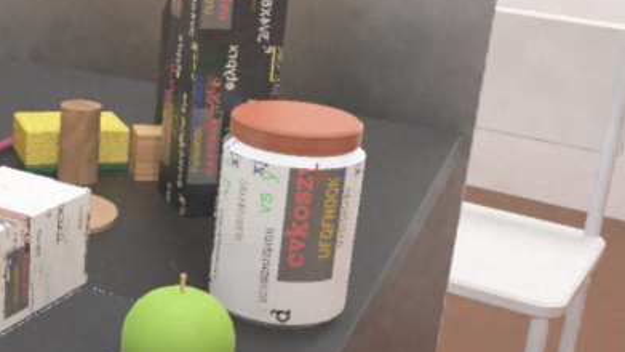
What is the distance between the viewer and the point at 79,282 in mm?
676

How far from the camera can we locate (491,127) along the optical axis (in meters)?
2.073

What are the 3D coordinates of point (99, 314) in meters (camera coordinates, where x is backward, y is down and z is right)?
(-0.625, 0.084, -0.129)

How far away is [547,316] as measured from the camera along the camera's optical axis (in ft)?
5.571

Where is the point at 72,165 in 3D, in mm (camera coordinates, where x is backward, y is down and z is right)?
(-870, -9, -203)

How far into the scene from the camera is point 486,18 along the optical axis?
1.169 metres

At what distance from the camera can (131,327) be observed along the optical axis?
1.781 feet

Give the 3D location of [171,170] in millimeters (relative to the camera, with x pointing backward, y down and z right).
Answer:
(-851, -5, -115)

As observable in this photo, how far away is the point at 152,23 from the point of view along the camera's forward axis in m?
1.267

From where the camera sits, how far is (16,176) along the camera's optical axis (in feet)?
2.203

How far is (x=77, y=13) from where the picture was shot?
4.229 feet

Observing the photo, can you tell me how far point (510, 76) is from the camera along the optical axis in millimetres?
2036
